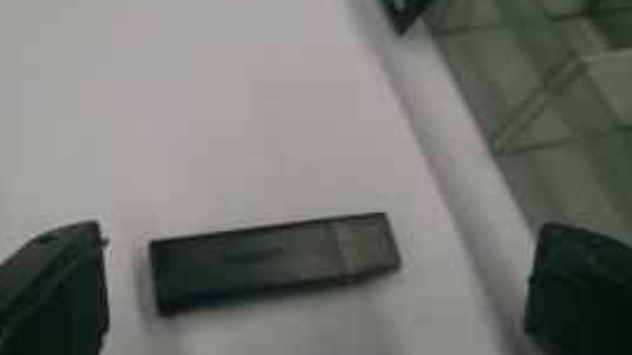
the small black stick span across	1.5 centimetres
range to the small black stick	12.1 centimetres
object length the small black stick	6.0 centimetres
